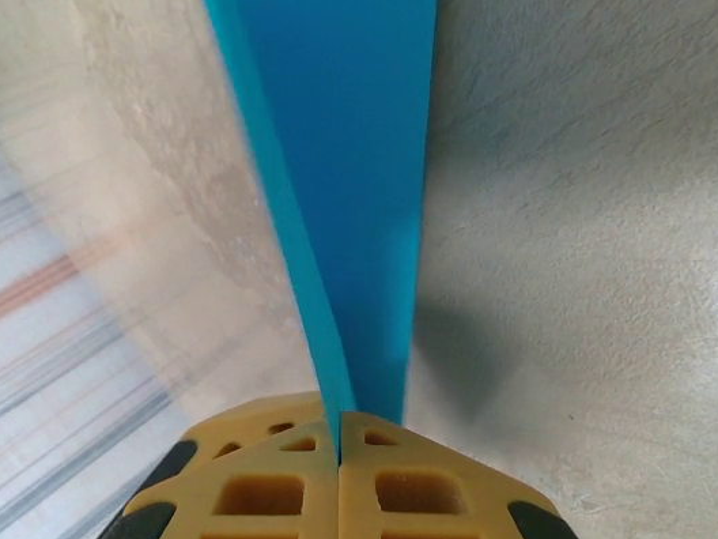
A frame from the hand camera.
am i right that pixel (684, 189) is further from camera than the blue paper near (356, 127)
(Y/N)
N
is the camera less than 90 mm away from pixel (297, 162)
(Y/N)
N
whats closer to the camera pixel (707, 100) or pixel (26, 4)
pixel (707, 100)
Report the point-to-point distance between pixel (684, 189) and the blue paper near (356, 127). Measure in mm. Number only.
68
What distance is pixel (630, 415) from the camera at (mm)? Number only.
124
